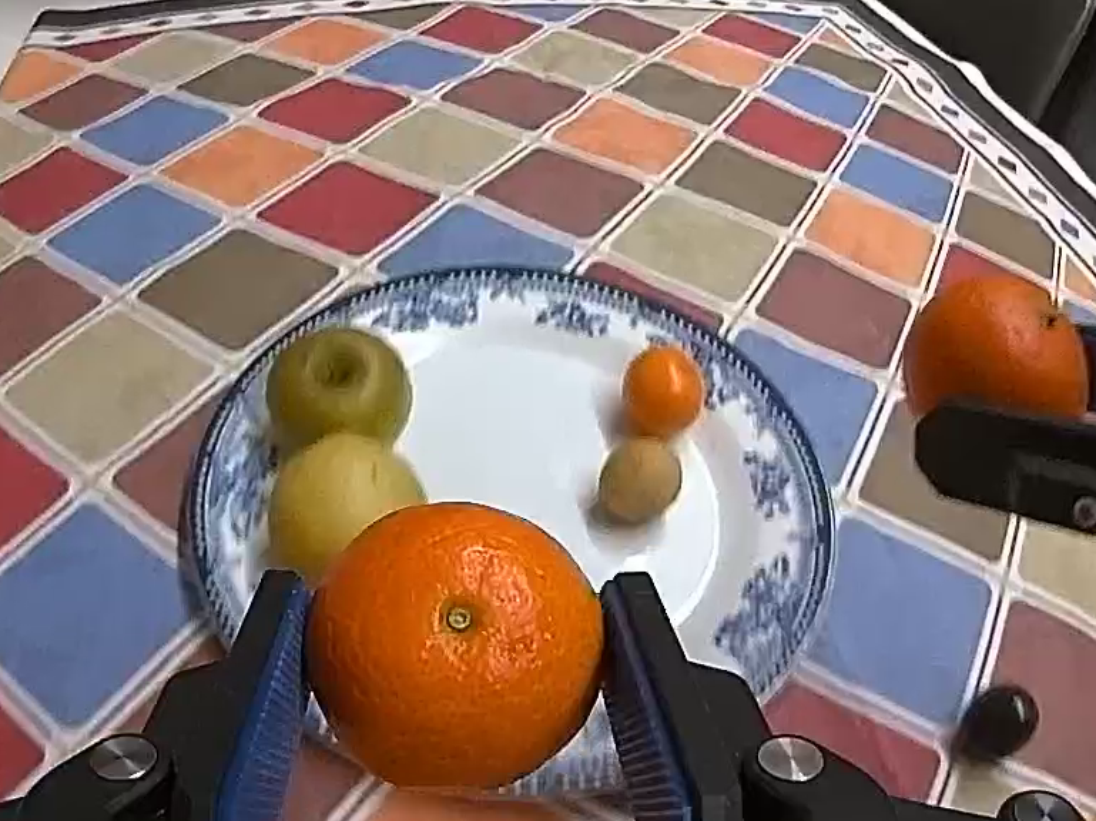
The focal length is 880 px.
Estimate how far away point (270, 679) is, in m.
0.092
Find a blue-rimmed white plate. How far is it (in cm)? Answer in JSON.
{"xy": [516, 359], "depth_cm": 34.5}
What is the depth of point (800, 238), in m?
0.422
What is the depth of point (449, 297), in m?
0.360
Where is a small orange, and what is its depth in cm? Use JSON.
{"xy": [452, 629], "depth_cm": 9.6}
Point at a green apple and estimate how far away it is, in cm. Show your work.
Location: (341, 378)
Edge pixels: (266, 393), (410, 380)
Apparent span = √((410 - 266)² + (393 - 380)²) = 145 px
Physical span ≈ 4.7 cm
Depth = focal length × physical span / apparent span = 880 × 4.7 / 145 = 28.5 cm
